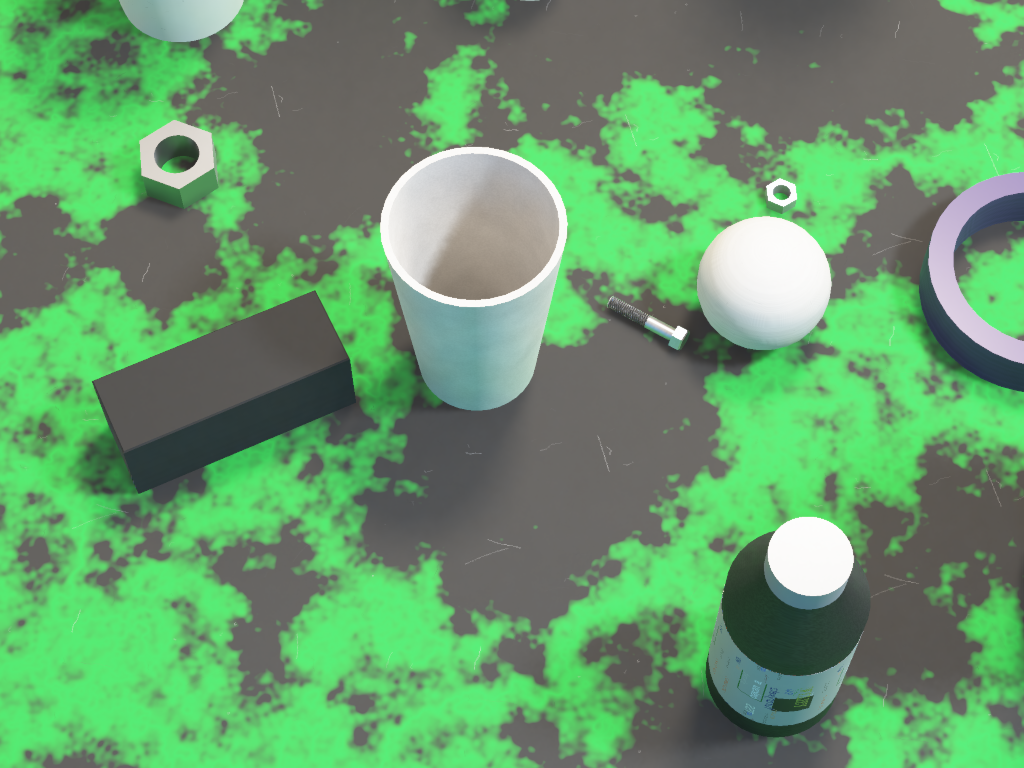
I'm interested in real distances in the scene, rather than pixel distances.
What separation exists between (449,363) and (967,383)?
0.746 ft

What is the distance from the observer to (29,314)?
3.074 feet

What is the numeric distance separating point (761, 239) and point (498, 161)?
120 mm

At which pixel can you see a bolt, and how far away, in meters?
(651, 323), 0.927 meters

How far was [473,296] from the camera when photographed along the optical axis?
926 mm

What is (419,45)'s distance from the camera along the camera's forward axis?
3.289ft

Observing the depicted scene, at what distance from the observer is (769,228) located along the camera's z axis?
2.934 feet

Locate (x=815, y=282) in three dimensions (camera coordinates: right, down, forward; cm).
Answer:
(12.6, -4.2, 89.1)

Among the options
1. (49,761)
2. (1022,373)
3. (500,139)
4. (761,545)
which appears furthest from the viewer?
(500,139)

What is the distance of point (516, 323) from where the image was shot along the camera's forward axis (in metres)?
0.839

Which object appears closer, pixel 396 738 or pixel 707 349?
pixel 396 738

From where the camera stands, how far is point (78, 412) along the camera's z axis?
0.915m

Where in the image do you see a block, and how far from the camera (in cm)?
[226,391], 87.4 cm

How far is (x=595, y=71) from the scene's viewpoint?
3.268 ft

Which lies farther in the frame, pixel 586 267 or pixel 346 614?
pixel 586 267

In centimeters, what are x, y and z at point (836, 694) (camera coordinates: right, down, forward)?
(12.8, 12.2, 84.5)

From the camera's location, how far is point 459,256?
0.900 meters

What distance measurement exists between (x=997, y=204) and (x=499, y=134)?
225mm

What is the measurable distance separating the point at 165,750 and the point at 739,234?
31.5cm
